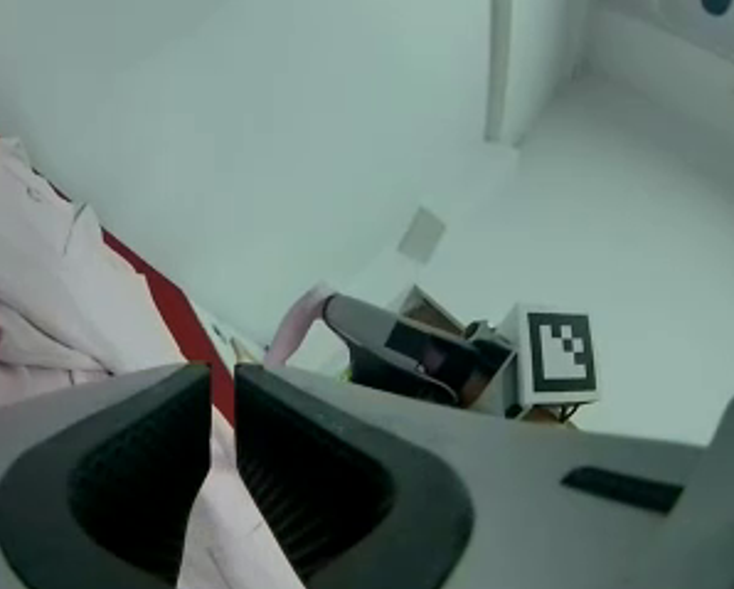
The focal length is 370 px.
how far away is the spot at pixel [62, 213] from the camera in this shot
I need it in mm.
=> roughly 426 millimeters
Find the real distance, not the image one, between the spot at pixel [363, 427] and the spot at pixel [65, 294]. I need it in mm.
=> roughly 364 millimeters
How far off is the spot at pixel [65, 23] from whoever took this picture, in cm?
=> roughly 30.1 centimeters
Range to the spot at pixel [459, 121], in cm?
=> roughly 140.3 centimeters
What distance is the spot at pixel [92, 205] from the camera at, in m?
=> roughly 0.534 meters
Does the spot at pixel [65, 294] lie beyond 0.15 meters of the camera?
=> yes
